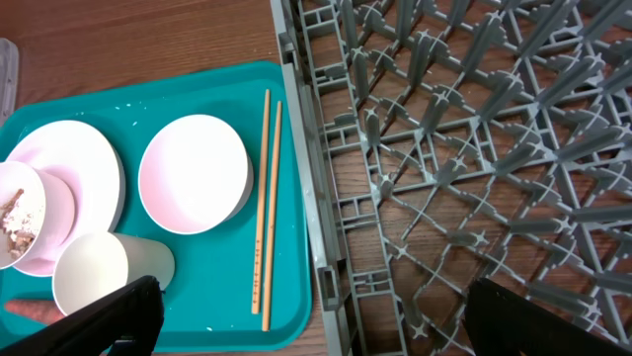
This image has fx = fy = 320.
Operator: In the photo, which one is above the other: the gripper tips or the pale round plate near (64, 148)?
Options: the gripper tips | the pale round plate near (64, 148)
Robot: the pale round plate near (64, 148)
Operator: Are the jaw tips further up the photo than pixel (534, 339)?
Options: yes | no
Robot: yes
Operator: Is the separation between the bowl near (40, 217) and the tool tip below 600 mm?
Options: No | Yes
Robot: Yes
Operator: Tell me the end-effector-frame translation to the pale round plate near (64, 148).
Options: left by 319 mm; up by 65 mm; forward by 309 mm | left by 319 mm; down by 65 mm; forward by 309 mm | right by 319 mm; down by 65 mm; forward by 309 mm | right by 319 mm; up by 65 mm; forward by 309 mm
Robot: left by 319 mm; down by 65 mm; forward by 309 mm
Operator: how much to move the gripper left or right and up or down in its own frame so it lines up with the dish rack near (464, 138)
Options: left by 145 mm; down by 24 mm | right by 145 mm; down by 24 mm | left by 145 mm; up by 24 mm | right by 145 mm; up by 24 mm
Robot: right by 145 mm; down by 24 mm
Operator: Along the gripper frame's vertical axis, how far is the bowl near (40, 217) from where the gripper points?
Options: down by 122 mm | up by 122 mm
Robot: down by 122 mm
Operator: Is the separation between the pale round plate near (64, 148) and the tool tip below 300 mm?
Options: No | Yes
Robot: No
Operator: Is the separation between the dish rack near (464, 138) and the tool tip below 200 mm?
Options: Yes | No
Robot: No
